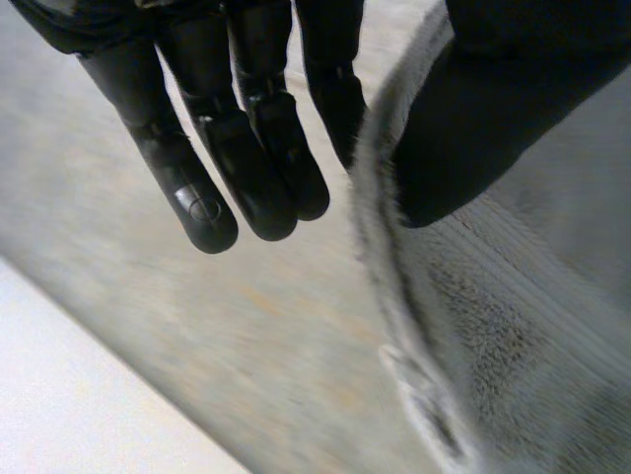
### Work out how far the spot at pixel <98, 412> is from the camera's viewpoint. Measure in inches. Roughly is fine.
About 21 in.

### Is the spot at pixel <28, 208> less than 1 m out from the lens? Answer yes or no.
yes

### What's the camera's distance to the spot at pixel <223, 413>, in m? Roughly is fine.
It's about 0.60 m away.

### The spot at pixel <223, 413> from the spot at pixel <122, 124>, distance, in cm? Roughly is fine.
approx 56 cm

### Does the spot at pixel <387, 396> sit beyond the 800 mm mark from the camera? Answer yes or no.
no

